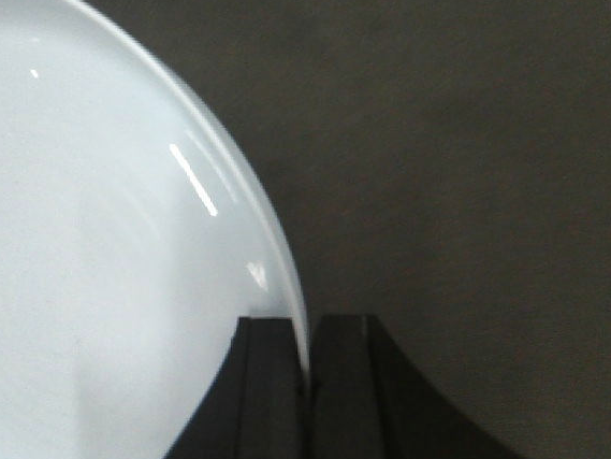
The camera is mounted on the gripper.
Input: Order point (452, 288) and point (47, 343) by distance to the camera: which is closest?
Output: Point (47, 343)
Input: I want to know how far point (256, 304) is from the camera.
Output: About 13.4 cm
Input: Could you tell me how far apart point (378, 26) and point (102, 402) really are?
Output: About 31.7 cm
Input: Estimate the camera's range to point (102, 402).
Output: About 16.6 cm
Input: What's the range from the camera to point (420, 429)?
Output: About 7.6 cm
Input: Is point (266, 180) out past 78 cm from the camera? True or false?
Output: False
